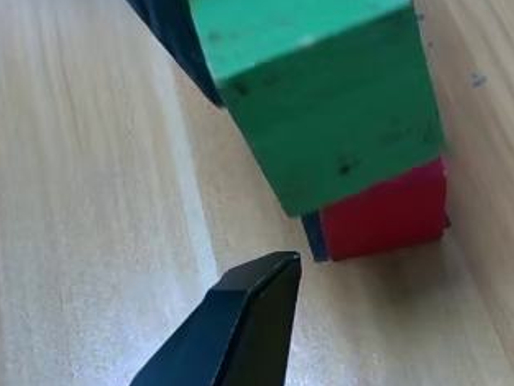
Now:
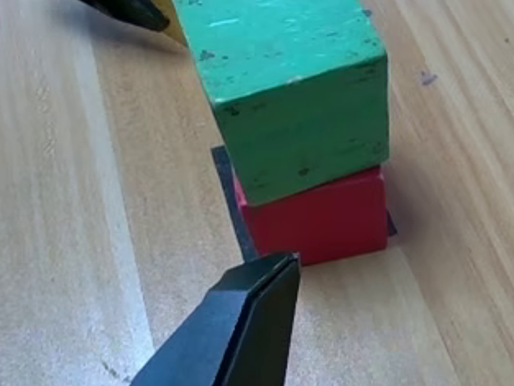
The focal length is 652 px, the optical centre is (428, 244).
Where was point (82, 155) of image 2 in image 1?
[160, 146]
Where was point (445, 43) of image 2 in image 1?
[495, 47]
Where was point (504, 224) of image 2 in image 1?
out of view
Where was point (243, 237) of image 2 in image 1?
[309, 226]
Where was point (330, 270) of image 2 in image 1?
[390, 258]
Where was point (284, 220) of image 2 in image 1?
[354, 212]
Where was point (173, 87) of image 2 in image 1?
hidden
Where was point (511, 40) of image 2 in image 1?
out of view
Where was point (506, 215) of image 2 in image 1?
out of view
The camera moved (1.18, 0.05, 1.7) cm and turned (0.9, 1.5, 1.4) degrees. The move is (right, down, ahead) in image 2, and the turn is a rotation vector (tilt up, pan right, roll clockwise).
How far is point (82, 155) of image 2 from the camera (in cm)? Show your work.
Same point in image 1: (160, 146)
Lens distortion: small
Corrected for the turn = (160, 146) rotated by (-0.9, -1.5, -1.4) degrees = (138, 162)
Disparity in x = 138 - 82 = 56 px
Pixels from centre = 138 - 428 = -290 px
Depth = (focal length × move right - pixels from centre × move ahead) / disparity = (652 × 1.18 - (-290) × 1.7) / 56 = (769.36 - (-493)) / 56 = 1262.36 / 56 = 22.5 cm
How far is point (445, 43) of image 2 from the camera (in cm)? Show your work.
Same point in image 1: (495, 47)
Lens distortion: small
Corrected for the turn = (495, 47) rotated by (-0.9, -1.5, -1.4) degrees = (473, 57)
Disparity in x = 473 - 445 = 28 px
Pixels from centre = 473 - 428 = 45 px
Depth = (focal length × move right - pixels from centre × move ahead) / disparity = (652 × 1.18 - 45 × 1.7) / 28 = (769.36 - 76.5) / 28 = 692.86 / 28 = 24.7 cm
